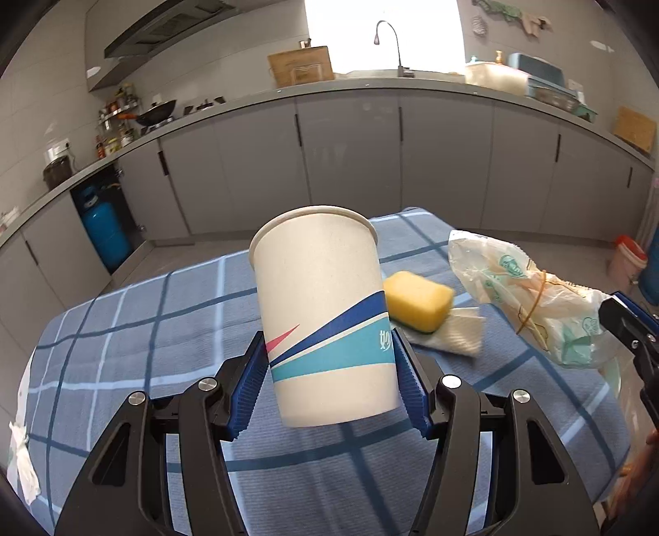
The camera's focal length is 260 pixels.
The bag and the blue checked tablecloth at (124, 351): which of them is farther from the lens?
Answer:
The blue checked tablecloth
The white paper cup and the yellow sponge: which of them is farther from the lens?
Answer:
The yellow sponge
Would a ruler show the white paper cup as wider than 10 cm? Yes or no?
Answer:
No
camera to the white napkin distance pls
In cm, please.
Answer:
21.6 cm
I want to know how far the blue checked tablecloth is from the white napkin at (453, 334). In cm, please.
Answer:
40.7 cm
